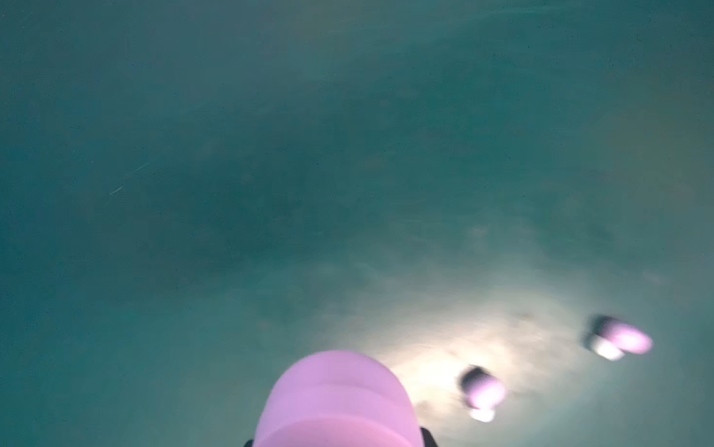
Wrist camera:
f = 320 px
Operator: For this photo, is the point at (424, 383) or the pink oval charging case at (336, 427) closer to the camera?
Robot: the pink oval charging case at (336, 427)
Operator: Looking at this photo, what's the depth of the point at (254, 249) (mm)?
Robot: approx. 202mm
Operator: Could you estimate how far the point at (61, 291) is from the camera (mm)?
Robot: approx. 189mm
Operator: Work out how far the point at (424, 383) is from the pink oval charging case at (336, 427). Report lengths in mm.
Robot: approx. 166mm
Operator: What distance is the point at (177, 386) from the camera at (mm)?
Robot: approx. 194mm
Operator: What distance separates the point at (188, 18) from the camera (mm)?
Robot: approx. 204mm
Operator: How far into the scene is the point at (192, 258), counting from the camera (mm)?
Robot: approx. 198mm
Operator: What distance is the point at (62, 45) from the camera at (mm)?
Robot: approx. 196mm
